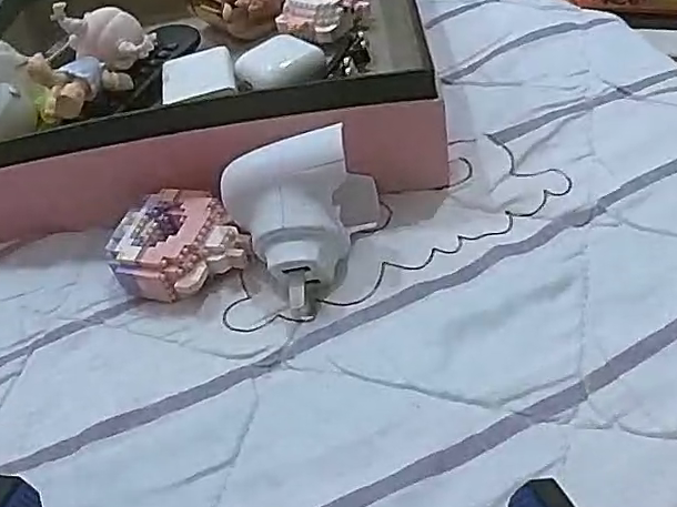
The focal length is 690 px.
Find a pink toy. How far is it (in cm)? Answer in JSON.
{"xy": [174, 241], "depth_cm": 27.9}
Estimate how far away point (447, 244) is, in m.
0.27
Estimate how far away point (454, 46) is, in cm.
36.8
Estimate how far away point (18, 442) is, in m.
0.25
